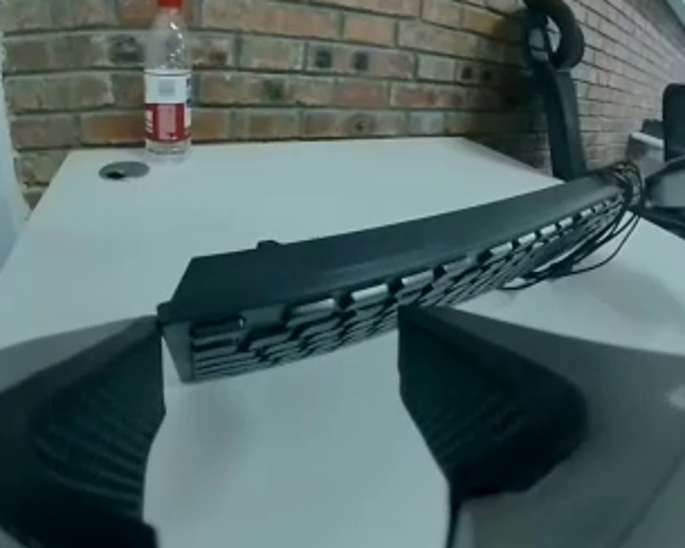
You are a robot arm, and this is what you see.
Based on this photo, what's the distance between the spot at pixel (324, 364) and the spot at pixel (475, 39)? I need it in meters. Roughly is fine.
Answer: About 0.74 m.
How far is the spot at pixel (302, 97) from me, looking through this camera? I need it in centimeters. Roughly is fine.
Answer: About 51 cm.
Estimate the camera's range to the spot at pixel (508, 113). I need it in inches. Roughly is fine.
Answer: About 31 in.
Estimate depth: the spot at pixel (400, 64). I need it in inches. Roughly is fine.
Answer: About 22 in.
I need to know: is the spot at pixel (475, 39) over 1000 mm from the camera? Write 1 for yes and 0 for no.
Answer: 0
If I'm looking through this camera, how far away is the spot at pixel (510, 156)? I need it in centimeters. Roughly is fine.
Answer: About 90 cm.
